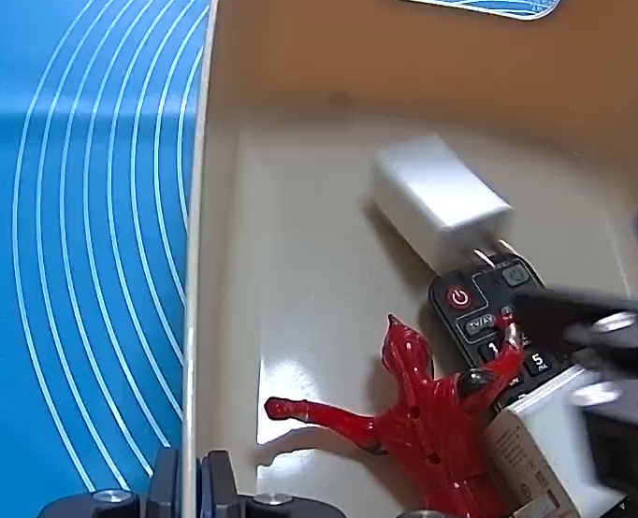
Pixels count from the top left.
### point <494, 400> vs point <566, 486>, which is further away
Point <494, 400>.

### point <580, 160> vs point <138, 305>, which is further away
Point <580, 160>.

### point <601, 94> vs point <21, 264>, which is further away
Point <601, 94>.

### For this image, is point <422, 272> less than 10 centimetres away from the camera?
No.

